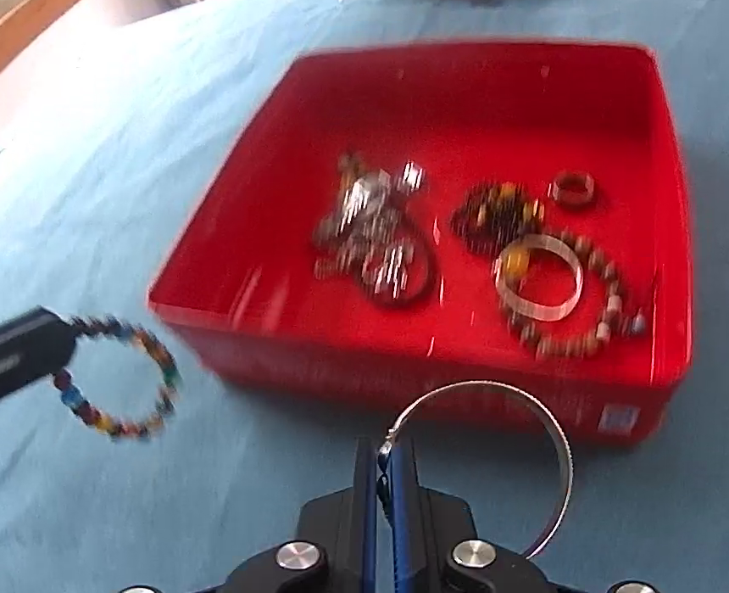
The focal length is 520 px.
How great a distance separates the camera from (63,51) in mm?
1415

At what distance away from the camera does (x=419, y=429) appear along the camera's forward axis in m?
0.245

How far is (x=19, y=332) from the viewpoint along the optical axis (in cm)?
14.2

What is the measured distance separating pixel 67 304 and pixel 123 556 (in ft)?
0.720

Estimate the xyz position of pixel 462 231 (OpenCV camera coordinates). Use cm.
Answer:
(5.8, -3.9, 30.4)

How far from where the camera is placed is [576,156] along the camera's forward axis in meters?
0.317

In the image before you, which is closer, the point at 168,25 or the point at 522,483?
the point at 522,483

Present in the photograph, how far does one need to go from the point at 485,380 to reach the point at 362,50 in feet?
0.840

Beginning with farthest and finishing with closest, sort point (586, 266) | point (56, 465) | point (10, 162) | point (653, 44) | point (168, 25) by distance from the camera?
point (168, 25) → point (10, 162) → point (653, 44) → point (56, 465) → point (586, 266)

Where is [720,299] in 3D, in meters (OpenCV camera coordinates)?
(0.190, -0.001, 0.232)

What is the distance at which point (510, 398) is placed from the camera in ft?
0.665

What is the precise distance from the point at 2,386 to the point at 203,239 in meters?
0.168

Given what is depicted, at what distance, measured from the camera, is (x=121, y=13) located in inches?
62.89

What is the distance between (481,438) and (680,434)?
0.315ft

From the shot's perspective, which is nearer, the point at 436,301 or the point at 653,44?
the point at 436,301

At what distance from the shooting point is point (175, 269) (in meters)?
0.267

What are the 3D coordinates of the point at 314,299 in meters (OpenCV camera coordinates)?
(-0.030, 0.001, 0.308)

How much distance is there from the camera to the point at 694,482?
0.620 feet

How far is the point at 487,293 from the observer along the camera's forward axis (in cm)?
27.7

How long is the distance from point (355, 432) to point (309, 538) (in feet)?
0.550

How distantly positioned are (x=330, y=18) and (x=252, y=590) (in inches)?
23.21

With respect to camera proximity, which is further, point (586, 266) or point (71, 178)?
point (71, 178)

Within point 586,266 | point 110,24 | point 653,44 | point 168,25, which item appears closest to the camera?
point 586,266
